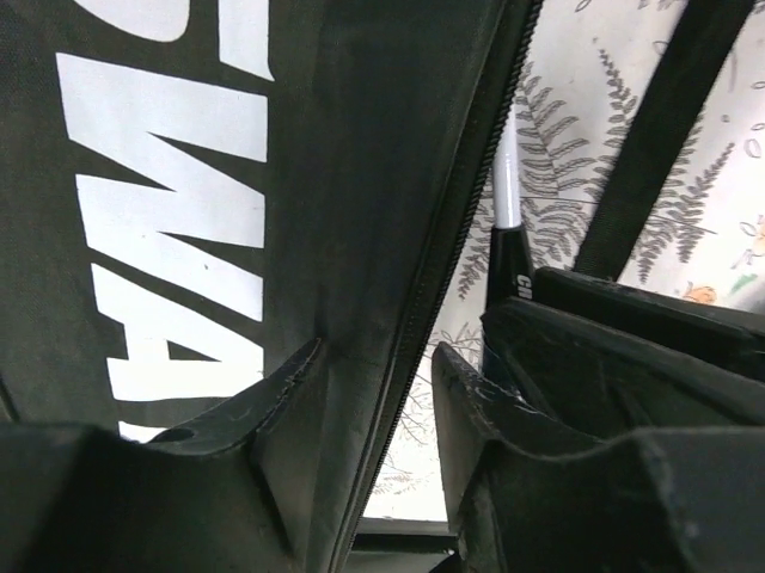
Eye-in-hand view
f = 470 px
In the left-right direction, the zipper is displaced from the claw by 31 mm to the right.
